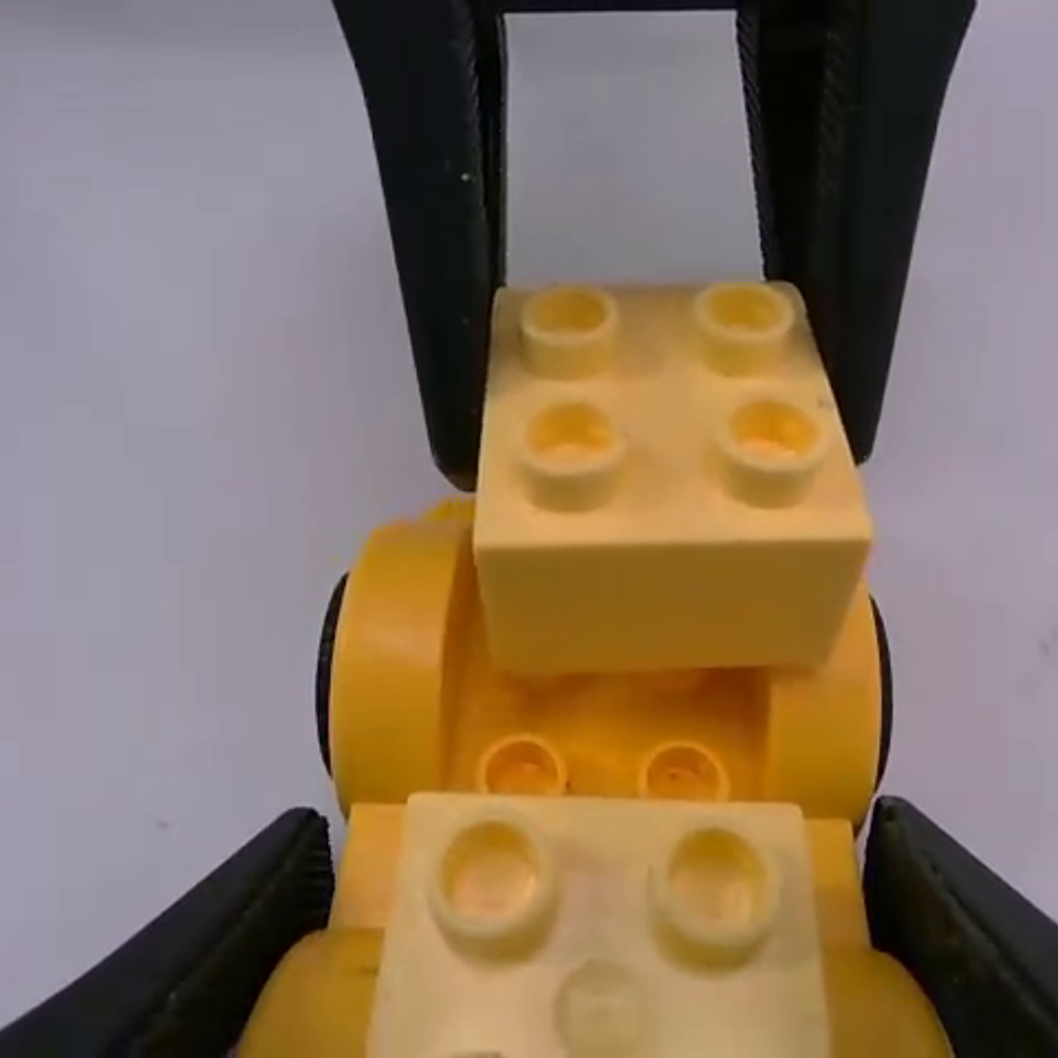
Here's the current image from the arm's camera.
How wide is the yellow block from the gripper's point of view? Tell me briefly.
About 31 mm.
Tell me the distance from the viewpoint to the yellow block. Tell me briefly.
Estimated at 72 mm.
